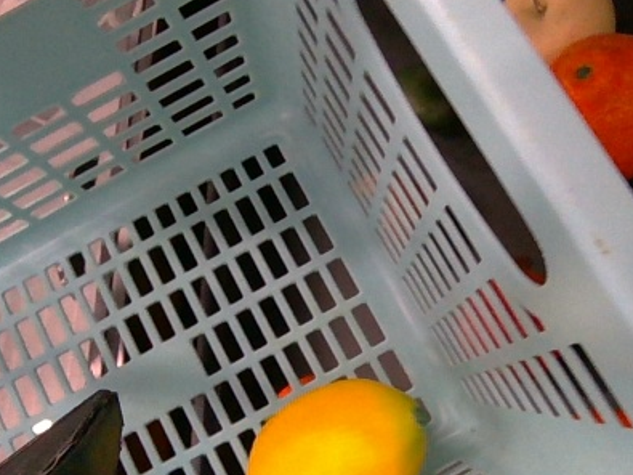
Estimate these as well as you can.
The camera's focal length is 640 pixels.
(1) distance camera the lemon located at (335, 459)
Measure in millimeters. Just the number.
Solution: 263
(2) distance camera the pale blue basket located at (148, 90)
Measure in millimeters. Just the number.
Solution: 301
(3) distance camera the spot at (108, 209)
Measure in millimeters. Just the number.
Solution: 354
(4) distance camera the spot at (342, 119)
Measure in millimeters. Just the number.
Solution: 273
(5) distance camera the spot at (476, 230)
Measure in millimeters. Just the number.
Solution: 206
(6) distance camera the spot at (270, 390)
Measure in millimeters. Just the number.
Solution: 318
